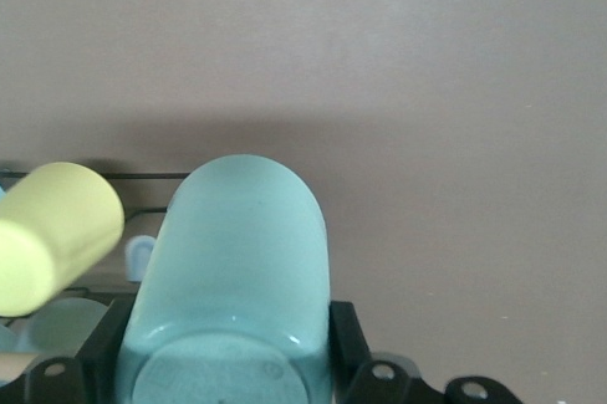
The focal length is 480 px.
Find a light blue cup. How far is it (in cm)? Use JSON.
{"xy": [224, 351], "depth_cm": 11.9}
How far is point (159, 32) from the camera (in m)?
0.382
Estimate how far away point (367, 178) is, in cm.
39.7
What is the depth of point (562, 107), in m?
0.380
